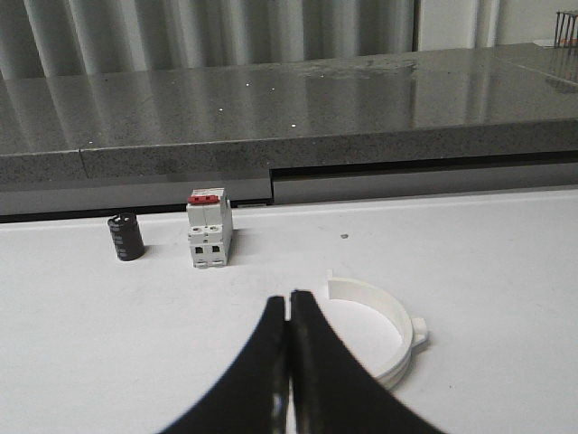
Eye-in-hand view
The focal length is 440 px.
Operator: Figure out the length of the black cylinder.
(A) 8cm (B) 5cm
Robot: B
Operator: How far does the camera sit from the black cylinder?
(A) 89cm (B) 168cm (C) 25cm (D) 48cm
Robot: D
